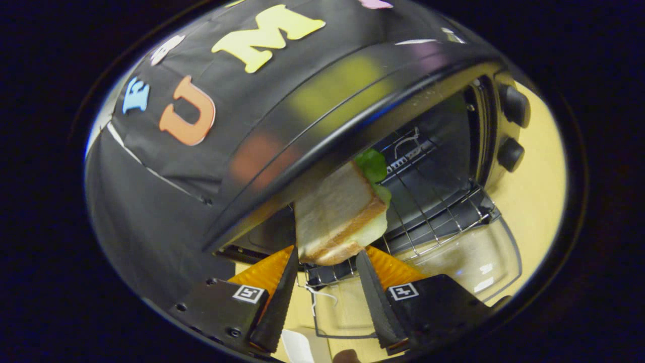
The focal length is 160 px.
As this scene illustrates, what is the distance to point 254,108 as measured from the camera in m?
0.475

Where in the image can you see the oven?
[313,130]

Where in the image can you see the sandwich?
(340,216)

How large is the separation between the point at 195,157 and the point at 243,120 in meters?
0.328

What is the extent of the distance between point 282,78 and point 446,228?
1.995 feet

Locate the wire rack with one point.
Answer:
(433,201)

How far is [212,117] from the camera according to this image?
0.463 m

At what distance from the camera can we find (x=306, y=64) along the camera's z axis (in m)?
0.388

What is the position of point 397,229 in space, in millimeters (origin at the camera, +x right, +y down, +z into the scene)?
(80, 60, 166)

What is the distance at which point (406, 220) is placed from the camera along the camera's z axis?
0.535 feet

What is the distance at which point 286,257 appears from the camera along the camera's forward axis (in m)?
0.118

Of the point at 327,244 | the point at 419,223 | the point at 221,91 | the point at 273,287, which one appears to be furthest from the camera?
the point at 221,91

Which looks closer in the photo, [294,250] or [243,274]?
[243,274]

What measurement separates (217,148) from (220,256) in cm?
61.6

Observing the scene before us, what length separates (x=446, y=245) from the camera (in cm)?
13.6

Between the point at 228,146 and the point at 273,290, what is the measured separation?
2.156ft

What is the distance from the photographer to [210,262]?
0.554 metres

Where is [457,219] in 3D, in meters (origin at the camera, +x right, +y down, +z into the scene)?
(0.137, 0.043, 0.125)

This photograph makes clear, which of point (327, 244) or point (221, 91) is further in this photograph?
point (221, 91)

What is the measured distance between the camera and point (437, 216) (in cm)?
14.3
